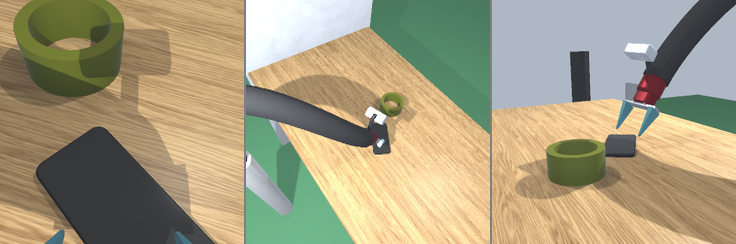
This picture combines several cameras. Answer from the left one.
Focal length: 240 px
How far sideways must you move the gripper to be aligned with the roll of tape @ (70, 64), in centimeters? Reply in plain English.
The arm's lateral step to align the jaws with the roll of tape @ (70, 64) is 4.1 centimeters to the left.
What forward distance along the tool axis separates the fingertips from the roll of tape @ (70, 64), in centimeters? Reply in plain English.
For the fingertips to be even with the roll of tape @ (70, 64), the arm must advance 6.6 centimeters.
